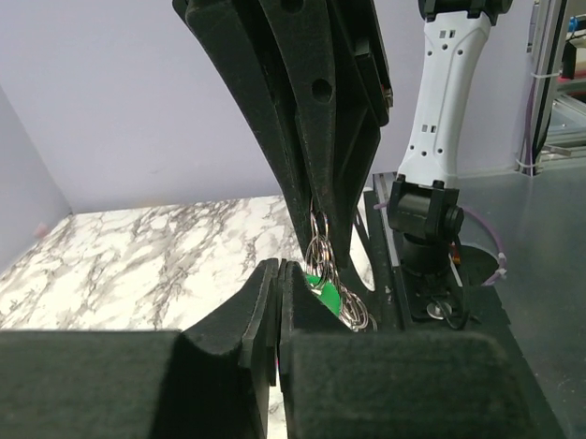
[INFO] the spot at <395, 34> z distance from camera: 25 inches
[INFO] which farther the spot at <485, 299> vs the spot at <272, 277>: the spot at <485, 299>
[INFO] the spot at <74, 257>-the spot at <459, 104> closer to camera: the spot at <459, 104>
